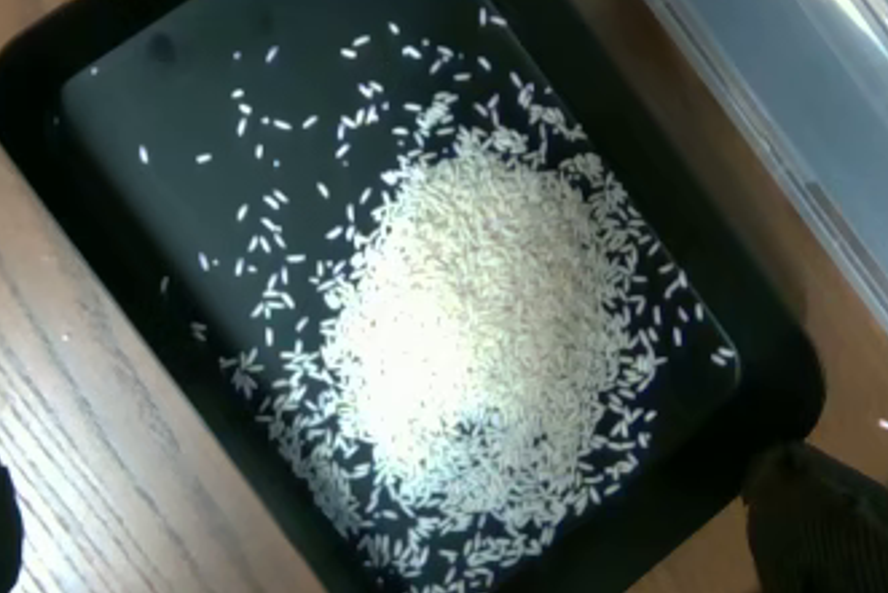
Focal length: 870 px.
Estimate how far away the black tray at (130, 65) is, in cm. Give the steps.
Real span ≈ 19.9 cm
Opposite edges: (196, 407), (630, 97)
Apparent span = √((630 − 196)² + (407 − 97)²) = 533 px
Depth = focal length × real span ÷ apparent span = 870 × 19.9 ÷ 533 = 32.5 cm
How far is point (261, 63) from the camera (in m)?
0.328
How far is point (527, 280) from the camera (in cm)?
33.6
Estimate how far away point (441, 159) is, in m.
0.334
